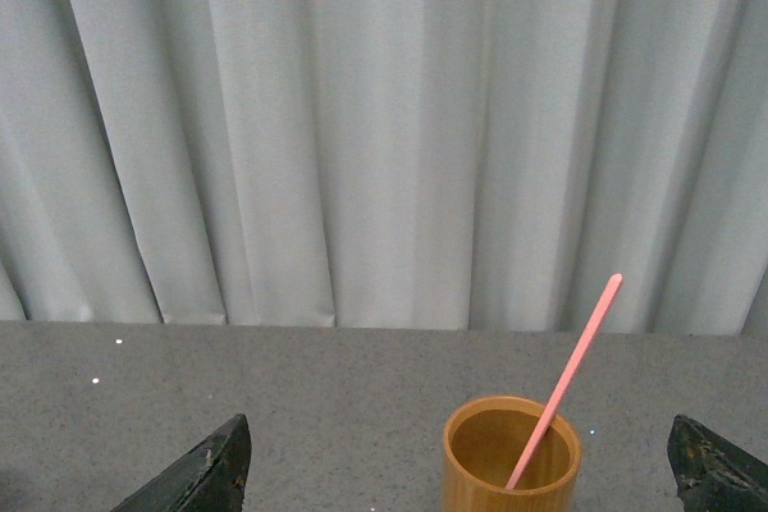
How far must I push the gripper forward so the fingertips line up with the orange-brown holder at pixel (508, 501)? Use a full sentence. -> The remaining forward travel before the fingers are even with the orange-brown holder is 0.116 meters.
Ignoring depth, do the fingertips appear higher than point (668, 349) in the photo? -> No.
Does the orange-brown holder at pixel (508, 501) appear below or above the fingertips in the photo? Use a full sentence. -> The orange-brown holder at pixel (508, 501) appears below the fingertips in the photo.
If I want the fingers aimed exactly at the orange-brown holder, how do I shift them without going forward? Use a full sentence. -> The end effector points straight at the orange-brown holder after shifting 0.048 meters to the right and 0.162 meters down.
